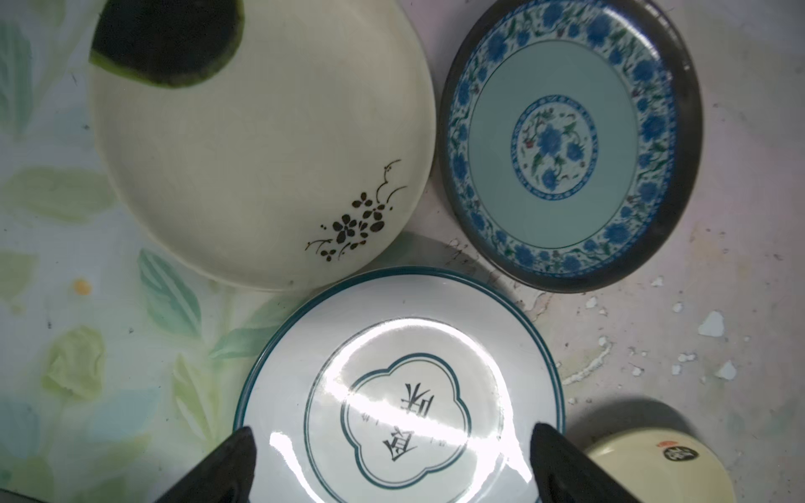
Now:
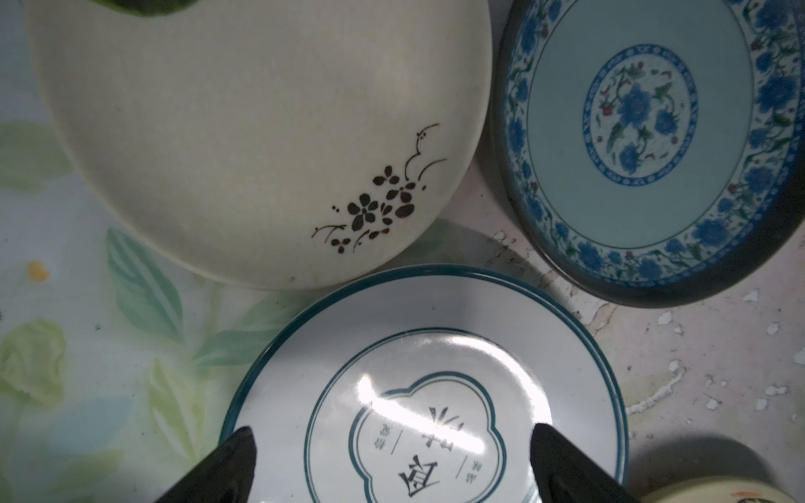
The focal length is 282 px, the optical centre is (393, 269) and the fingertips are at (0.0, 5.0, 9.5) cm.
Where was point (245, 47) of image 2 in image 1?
[250, 108]
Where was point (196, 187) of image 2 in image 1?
[213, 214]
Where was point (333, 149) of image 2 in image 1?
[320, 181]
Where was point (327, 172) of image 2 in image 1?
[316, 199]
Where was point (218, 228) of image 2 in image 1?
[231, 245]
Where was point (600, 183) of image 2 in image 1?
[528, 199]
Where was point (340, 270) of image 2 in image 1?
[328, 275]
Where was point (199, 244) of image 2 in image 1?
[217, 258]
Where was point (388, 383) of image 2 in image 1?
[371, 365]
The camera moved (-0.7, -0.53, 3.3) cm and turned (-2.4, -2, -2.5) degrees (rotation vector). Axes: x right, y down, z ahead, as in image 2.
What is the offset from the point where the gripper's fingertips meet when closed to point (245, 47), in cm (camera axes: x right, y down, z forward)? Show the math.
Same point in image 1: (250, 108)
Lens distortion: small
Without the rotation = (250, 108) rotated by (2.4, 2, 2.5) degrees = (266, 89)
Parallax in y = 89 − 47 = 42 px
Pixels from centre = 89 − 269 = -180 px
Depth = (focal length × move down − pixels from centre × move ahead) / parallax = (282 × (-0.53) − (-180) × 3.3) / 42 = (-149.46 − (-594)) / 42 = 444.54 / 42 = 10.6 cm
Right of the camera ≈ -5.6 cm
Down from the camera ≈ -7.9 cm
From the fingertips = (right, down, depth) − fingertips = (-5.6, -7.9, 10.6) − (0.0, 5.0, 9.5) = (-5.6, -12.9, 1.1) cm
Between the fingers? no
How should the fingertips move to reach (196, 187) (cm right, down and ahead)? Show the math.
Same point in image 1: (213, 214)
Lens distortion: small
Without the rotation = (213, 214) rotated by (2.4, 2, 2.5) degrees = (228, 195)
Parallax in x = 228 − 196 = 32 px
Pixels from centre = 228 − 393 = -165 px
Depth = (focal length × move right − pixels from centre × move ahead) / parallax = (282 × (-0.7) − (-165) × 3.3) / 32 = (-197.4 − (-544.5)) / 32 = 347.1 / 32 = 10.8 cm
Right of the camera ≈ -7.6 cm
Down from the camera ≈ -3.0 cm
From the fingertips = (right, down, depth) − fingertips = (-7.6, -3.0, 10.8) − (0.0, 5.0, 9.5) = (-7.6, -8.0, 1.3) cm
Between the fingers? no
